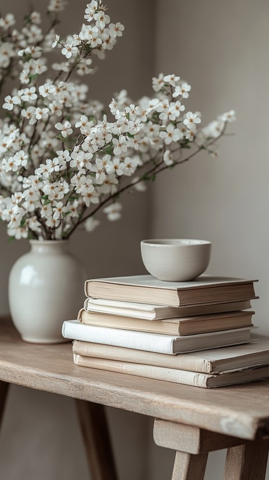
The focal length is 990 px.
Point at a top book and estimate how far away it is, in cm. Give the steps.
Position in the image: (171, 289)
Endpoints: (85, 289), (253, 291)
Span in pixels = √((253 - 85)² + (291 - 289)²) = 168 px
Physical span ≈ 22.5 cm
Distance = focal length × physical span / span in pixels = 990 × 22.5 / 168 = 132.6 cm
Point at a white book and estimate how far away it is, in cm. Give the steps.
Position in the image: (154, 338)
Endpoints: (61, 331), (250, 340)
Span in pixels = √((250 - 61)² + (340 - 331)²) = 189 px
Physical span ≈ 24.8 cm
Distance = focal length × physical span / span in pixels = 990 × 24.8 / 189 = 129.9 cm
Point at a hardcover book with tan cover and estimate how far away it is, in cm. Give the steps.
Position in the image: (170, 324)
Endpoints: (77, 317), (250, 324)
Span in pixels = √((250 - 77)² + (324 - 317)²) = 173 px
Physical span ≈ 23.0 cm
Distance = focal length × physical span / span in pixels = 990 × 23.0 / 173 = 131.6 cm
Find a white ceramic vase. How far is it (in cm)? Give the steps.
Position in the image: (45, 290)
Endpoints: (36, 342), (53, 241)
Span in pixels = √((53 - 36)² + (342 - 241)²) = 102 px
Physical span ≈ 15.6 cm
Distance = focal length × physical span / span in pixels = 990 × 15.6 / 102 = 151.4 cm
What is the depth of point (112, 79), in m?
1.897
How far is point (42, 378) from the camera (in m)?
1.319
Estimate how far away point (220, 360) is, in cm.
123.5
